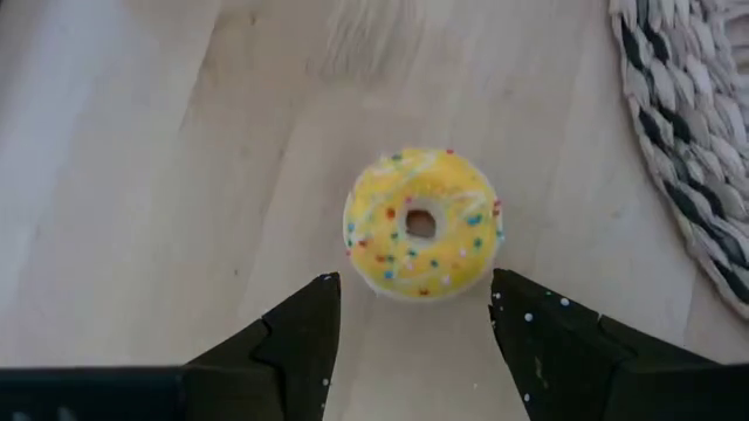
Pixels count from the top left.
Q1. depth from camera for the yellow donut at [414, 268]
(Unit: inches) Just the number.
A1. 4.2

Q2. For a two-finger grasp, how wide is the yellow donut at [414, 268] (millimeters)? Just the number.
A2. 46

